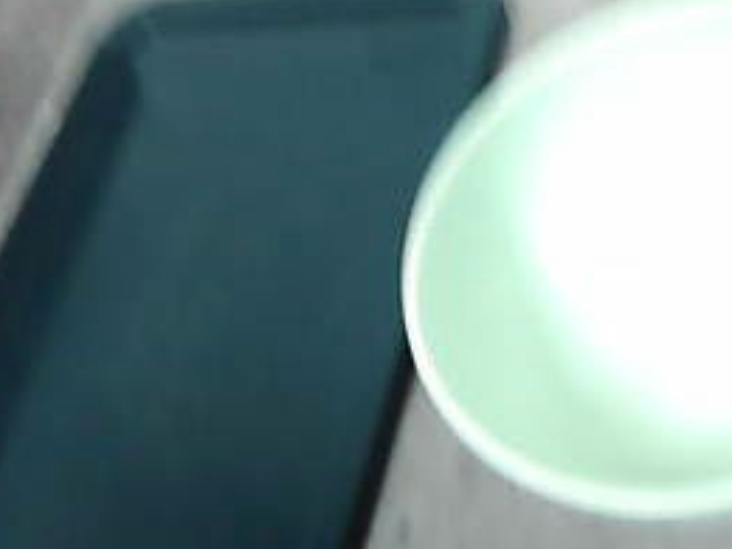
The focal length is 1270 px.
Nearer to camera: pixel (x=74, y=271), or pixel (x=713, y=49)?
pixel (x=713, y=49)
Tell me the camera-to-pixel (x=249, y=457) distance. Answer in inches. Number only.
14.2
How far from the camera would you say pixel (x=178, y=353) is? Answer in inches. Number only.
15.4
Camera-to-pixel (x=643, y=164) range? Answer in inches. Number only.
13.8
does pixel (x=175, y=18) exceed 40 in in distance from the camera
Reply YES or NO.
NO
